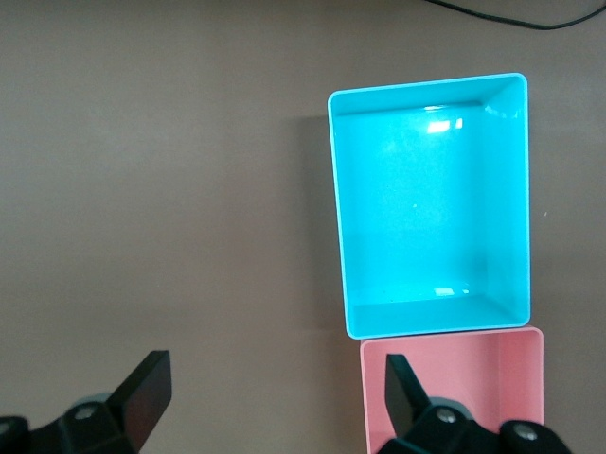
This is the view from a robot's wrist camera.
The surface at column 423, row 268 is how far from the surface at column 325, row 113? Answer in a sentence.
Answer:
The segment joining the surface at column 325, row 113 and the surface at column 423, row 268 has a length of 27.9 cm.
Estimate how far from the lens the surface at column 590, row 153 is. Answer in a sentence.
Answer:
From where the picture was taken, the surface at column 590, row 153 is about 53.2 cm away.
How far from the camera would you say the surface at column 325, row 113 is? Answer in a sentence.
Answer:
From the viewpoint of this photo, the surface at column 325, row 113 is 53.8 cm away.
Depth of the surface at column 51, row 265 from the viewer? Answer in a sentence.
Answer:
In camera coordinates, the surface at column 51, row 265 has a depth of 58.8 cm.
